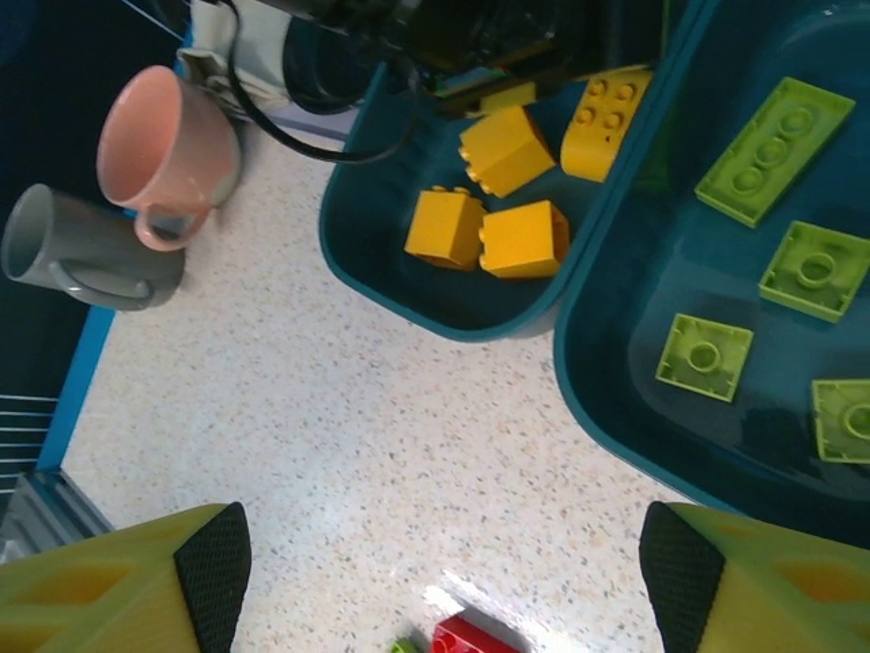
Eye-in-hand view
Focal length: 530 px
Operator: What lateral offset separates the small green brick at [840, 402] from the gripper's fingertips? (in cm)
Robot: 15.8 right
Operator: Tell me which way, left or right, the TCP should go for the light green lego at [704, 353].
Robot: right
Operator: Measured only along the gripper's pointing direction, how far away from the fingertips is the small green brick at [840, 402]? (in cm) Digits only.
Robot: 10.7
Operator: please estimate depth for the light green lego at [704, 353]
(in cm) Digits only.
Robot: 23.7
